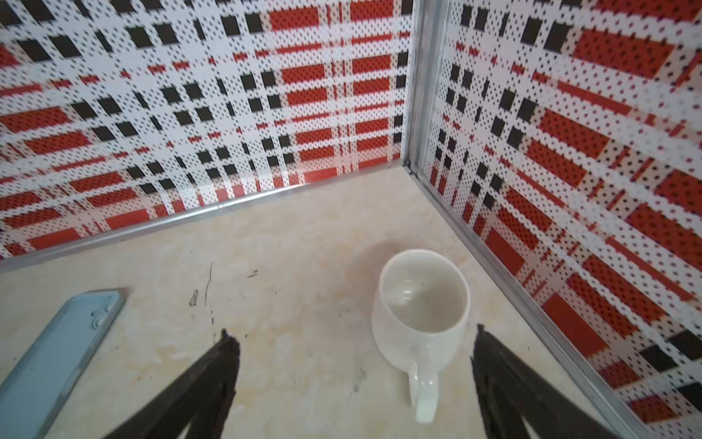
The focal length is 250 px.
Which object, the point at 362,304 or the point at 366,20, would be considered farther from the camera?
the point at 366,20

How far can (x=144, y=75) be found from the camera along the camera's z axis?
33.3cm

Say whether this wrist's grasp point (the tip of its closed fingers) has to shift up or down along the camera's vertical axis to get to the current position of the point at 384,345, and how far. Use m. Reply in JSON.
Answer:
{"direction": "down", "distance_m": 0.071}

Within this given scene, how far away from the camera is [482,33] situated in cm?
31.0

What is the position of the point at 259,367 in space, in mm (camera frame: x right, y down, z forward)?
(-103, 153, 261)

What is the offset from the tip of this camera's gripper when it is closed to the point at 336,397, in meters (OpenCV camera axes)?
(-0.018, 0.118, 0.147)

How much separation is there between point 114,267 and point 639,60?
62.3 cm

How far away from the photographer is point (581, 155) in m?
0.24

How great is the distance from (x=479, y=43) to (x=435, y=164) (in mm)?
208

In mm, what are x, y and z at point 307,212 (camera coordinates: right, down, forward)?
(-81, -2, 415)

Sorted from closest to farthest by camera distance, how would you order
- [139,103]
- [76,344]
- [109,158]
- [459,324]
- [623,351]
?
[459,324]
[623,351]
[76,344]
[139,103]
[109,158]

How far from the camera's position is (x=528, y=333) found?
269mm

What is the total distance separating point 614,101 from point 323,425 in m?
0.37

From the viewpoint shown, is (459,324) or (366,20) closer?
(459,324)

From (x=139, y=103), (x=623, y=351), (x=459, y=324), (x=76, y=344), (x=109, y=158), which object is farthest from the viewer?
(x=109, y=158)

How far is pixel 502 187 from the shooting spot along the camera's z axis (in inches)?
13.61

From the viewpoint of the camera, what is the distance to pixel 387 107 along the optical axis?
18.32 inches

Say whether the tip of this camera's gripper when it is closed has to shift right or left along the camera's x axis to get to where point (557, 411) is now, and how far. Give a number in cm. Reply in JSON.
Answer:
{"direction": "right", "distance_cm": 5.0}

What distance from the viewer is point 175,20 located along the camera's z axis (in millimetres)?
308

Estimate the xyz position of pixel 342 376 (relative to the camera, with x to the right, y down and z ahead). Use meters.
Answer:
(-0.014, 0.157, 0.252)

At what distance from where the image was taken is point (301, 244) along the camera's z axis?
0.37 meters

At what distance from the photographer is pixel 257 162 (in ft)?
1.54

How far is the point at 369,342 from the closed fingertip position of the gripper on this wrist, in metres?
0.20

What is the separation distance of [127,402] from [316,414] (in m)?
0.19

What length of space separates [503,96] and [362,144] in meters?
0.26

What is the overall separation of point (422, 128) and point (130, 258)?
53.1 centimetres
